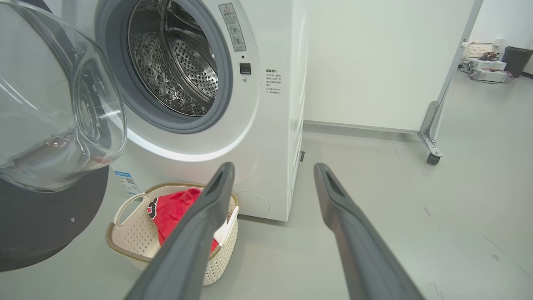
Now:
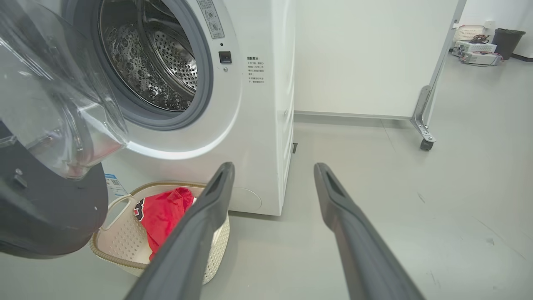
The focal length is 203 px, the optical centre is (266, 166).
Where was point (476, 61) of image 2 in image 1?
[486, 78]
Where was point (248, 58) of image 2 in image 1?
[267, 70]
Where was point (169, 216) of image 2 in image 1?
[180, 215]
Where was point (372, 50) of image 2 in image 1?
[381, 65]
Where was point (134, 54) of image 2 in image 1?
[154, 60]
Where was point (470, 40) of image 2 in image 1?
[480, 57]
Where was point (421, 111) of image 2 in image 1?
[428, 125]
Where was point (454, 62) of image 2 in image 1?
[463, 78]
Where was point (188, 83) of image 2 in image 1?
[203, 90]
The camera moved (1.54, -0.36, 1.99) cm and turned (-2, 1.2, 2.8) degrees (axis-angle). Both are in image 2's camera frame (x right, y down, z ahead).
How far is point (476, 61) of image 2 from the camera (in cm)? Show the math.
Same point in image 1: (486, 78)
Lens distortion: too large to triangulate
Depth by eye ≈ 208.5 cm
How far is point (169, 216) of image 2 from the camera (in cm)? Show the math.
Same point in image 1: (180, 215)
Lens distortion: small
With the camera's turn undone = (180, 215) rotated by (2, -1.2, -2.8) degrees = (178, 212)
Shift in x = 178 - 169 = 9 px, too small to triangulate
Depth by eye ≈ 51.1 cm
